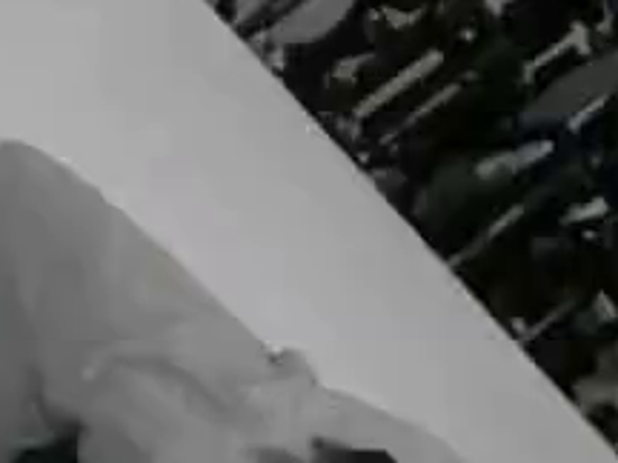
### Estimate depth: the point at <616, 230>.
The camera is 166.1 centimeters from the point at <616, 230>.

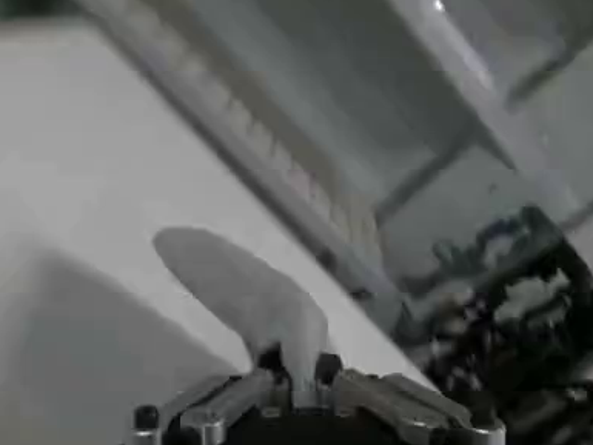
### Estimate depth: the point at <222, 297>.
The camera is 39.7 centimeters from the point at <222, 297>.

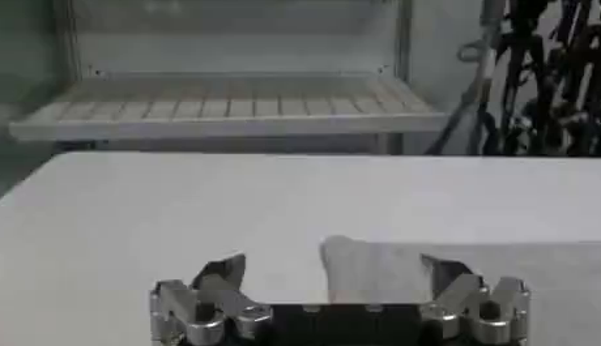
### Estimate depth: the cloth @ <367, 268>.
The camera is 36.9 centimeters from the cloth @ <367, 268>.

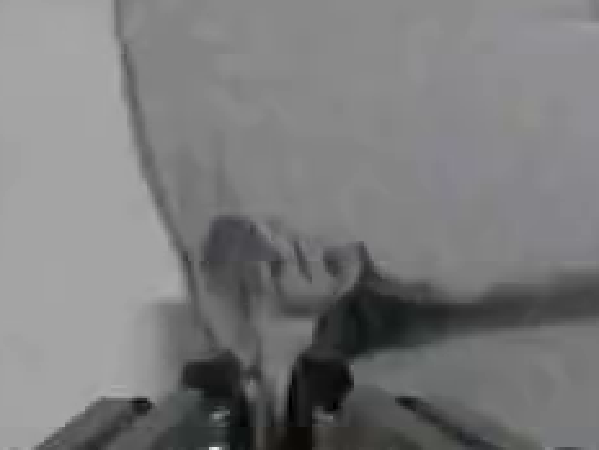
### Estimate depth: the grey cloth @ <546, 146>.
The camera is 36.7 centimeters from the grey cloth @ <546, 146>.

